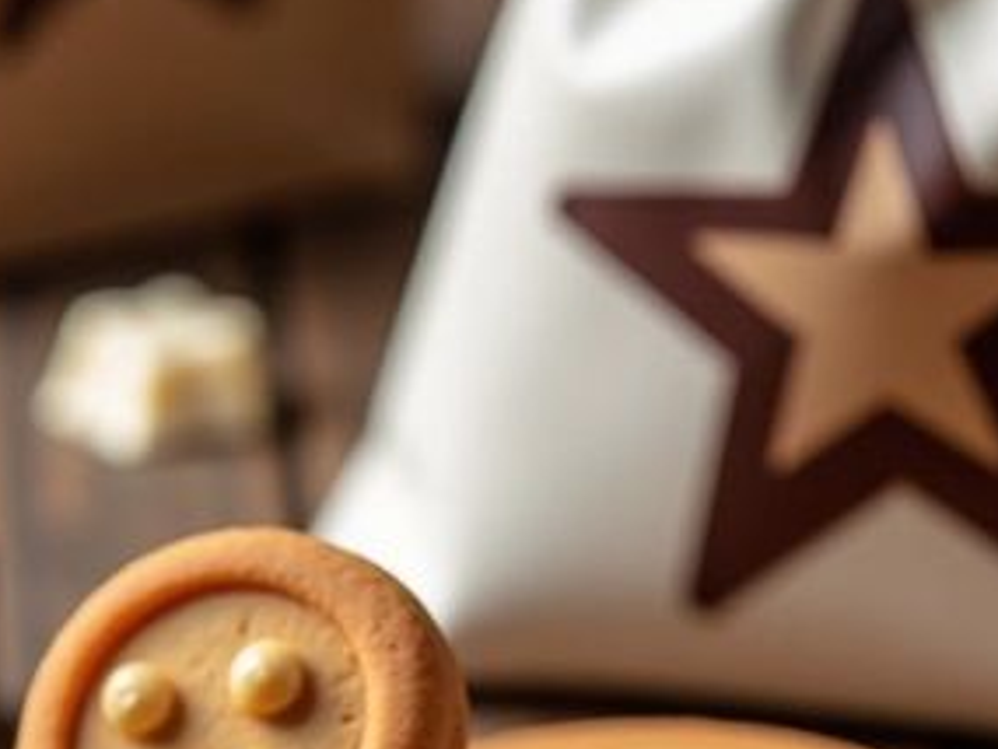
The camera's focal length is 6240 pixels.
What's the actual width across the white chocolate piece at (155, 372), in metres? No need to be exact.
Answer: 0.03m wide.
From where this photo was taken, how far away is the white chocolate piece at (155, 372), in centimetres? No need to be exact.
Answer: Approximately 82cm.
